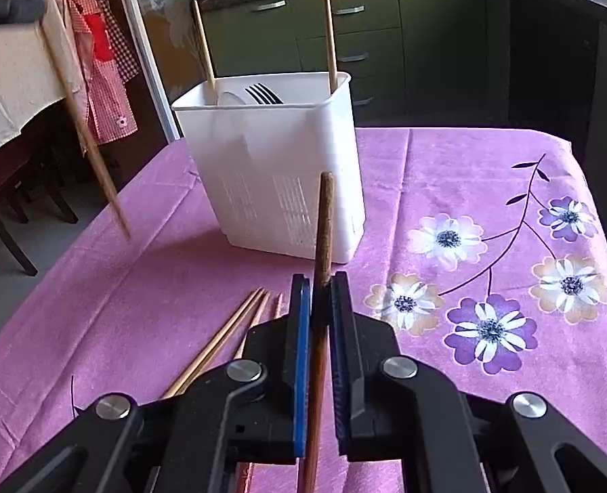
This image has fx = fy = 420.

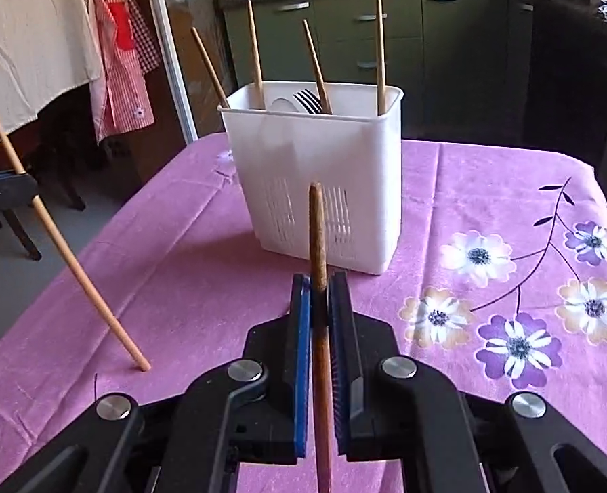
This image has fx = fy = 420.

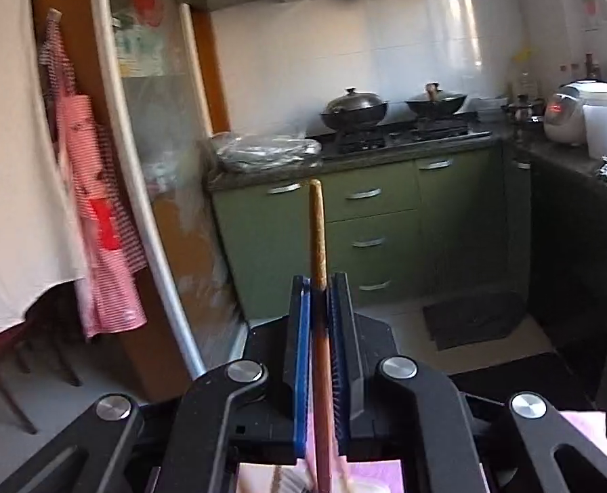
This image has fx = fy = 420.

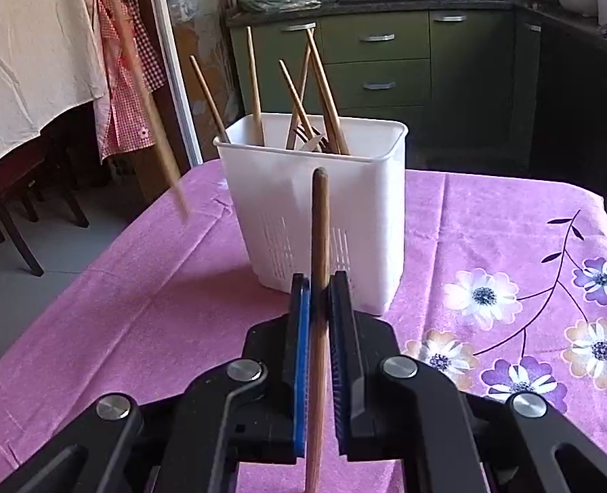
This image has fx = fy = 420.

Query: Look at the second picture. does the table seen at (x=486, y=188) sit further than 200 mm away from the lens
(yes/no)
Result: Yes.
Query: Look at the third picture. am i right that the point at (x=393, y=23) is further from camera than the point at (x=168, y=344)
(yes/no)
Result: Yes.
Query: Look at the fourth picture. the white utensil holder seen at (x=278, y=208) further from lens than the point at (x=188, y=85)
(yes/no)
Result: No.
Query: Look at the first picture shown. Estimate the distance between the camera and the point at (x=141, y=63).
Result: I'd say 1201 mm.
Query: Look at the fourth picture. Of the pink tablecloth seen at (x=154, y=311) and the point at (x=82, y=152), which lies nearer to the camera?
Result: The pink tablecloth seen at (x=154, y=311) is the nearer one.
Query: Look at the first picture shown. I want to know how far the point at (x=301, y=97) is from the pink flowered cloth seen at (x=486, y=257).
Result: The distance is about 213 mm.
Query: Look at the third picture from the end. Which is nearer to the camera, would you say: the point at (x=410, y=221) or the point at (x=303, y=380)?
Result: It's the point at (x=303, y=380).
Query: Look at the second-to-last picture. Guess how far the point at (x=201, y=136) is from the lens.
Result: Maybe 1834 mm.
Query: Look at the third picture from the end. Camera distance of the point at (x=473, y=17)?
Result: The camera is 1511 mm from the point at (x=473, y=17).
